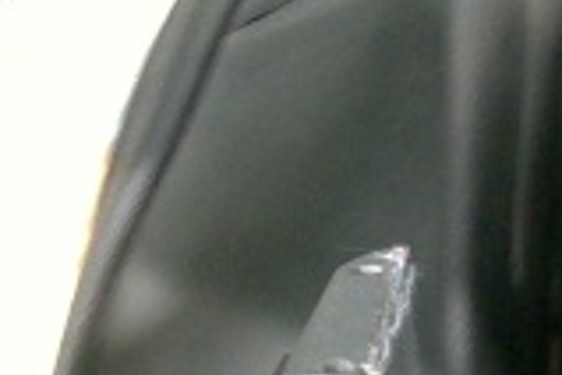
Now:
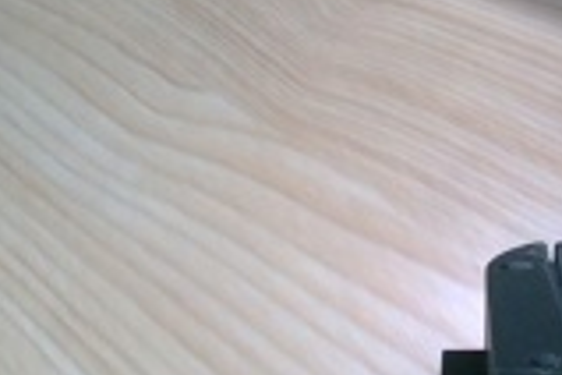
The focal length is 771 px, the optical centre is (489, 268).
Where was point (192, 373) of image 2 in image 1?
out of view
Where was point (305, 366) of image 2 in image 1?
out of view
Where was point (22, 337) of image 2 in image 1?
out of view
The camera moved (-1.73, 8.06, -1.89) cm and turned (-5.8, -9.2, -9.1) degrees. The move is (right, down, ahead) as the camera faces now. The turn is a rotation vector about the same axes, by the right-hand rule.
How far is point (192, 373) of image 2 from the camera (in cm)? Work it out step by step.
Same point in image 1: out of view, so can't triangulate
Estimated depth: about 17.4 cm
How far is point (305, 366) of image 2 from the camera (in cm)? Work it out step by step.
Same point in image 1: out of view, so can't triangulate
Estimated depth: about 16.8 cm
